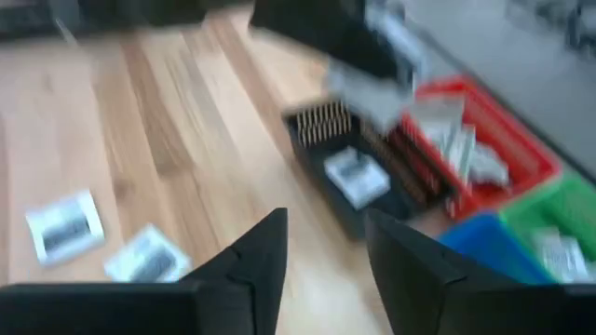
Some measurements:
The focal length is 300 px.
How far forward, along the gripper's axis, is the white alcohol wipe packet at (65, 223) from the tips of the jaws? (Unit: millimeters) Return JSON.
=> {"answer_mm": 145}
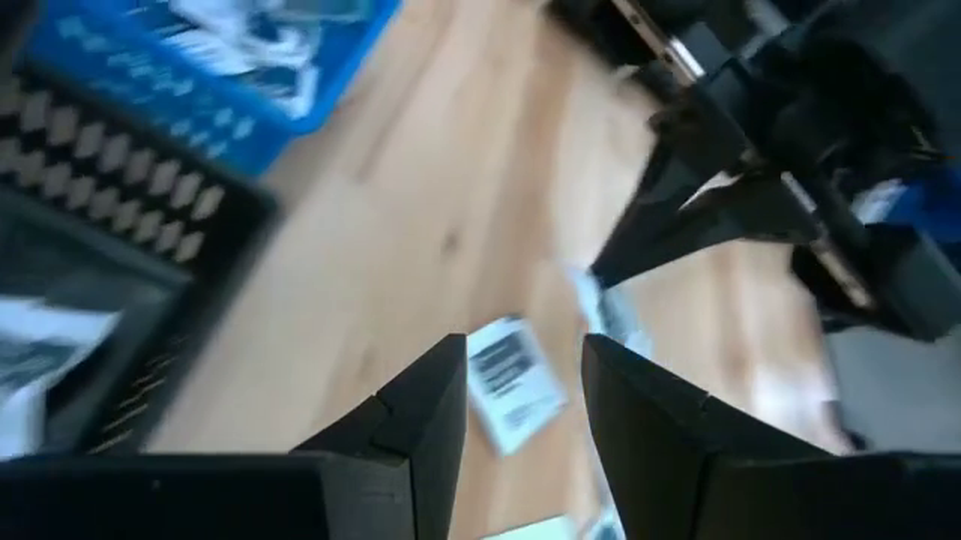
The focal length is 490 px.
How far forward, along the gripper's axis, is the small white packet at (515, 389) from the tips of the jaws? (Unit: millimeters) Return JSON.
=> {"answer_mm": 110}
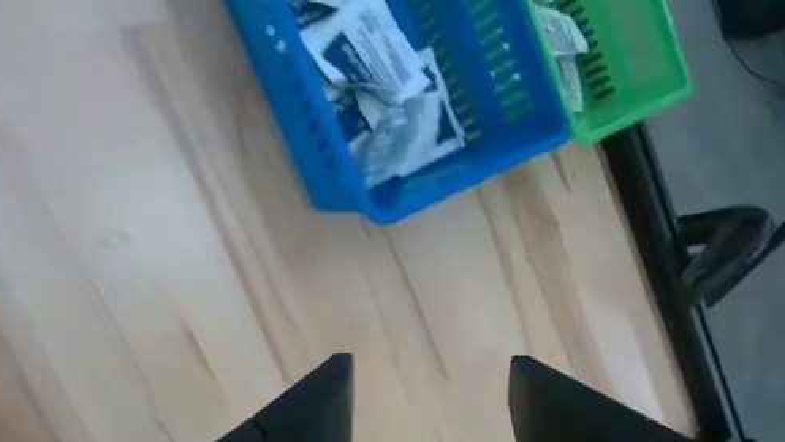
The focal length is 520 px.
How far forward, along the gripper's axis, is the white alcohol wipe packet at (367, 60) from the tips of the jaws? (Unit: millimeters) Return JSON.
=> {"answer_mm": 145}
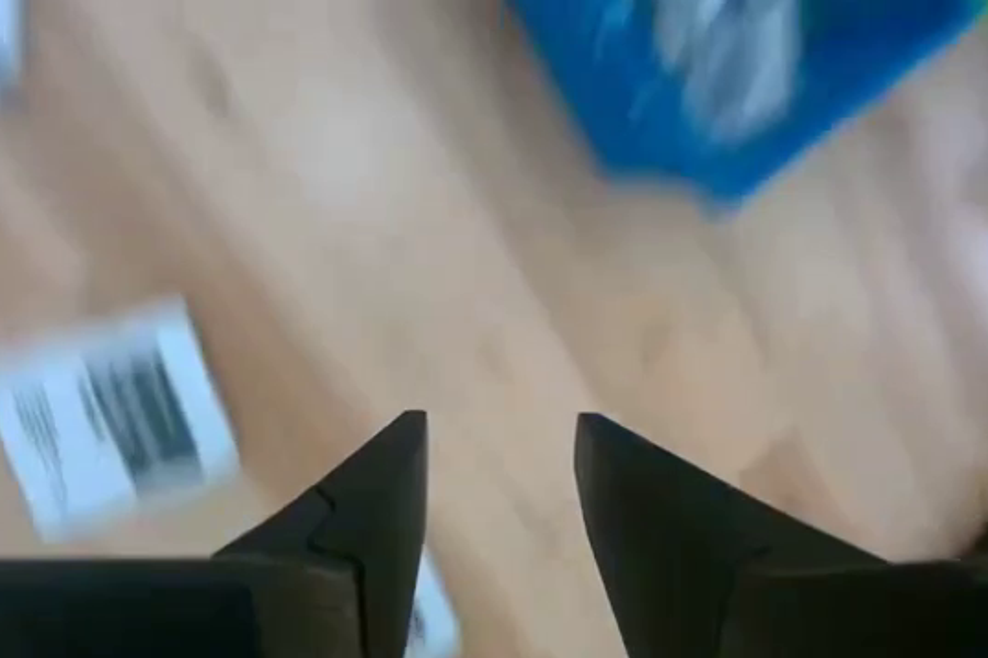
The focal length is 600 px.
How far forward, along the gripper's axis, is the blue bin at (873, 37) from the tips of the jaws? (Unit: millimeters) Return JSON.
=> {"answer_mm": 115}
